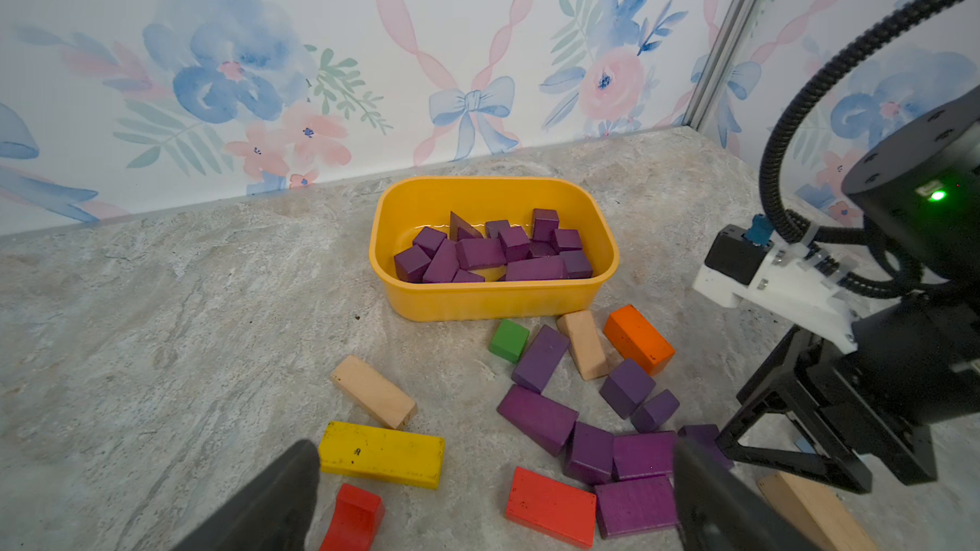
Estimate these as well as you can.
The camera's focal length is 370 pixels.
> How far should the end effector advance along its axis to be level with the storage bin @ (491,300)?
21.9 centimetres.
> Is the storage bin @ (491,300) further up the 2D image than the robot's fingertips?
Yes.
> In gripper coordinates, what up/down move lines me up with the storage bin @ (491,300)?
Down 10.9 centimetres.
